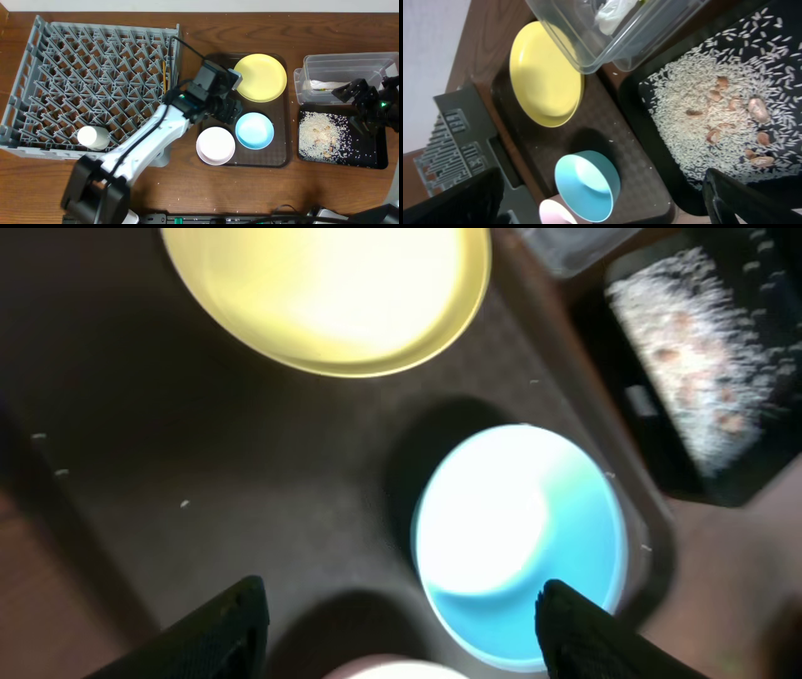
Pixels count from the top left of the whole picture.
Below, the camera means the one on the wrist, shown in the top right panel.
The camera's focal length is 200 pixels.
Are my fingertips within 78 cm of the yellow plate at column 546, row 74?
Yep
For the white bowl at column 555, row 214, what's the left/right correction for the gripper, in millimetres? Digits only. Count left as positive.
+100
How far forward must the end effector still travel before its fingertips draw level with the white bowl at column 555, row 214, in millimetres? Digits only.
237
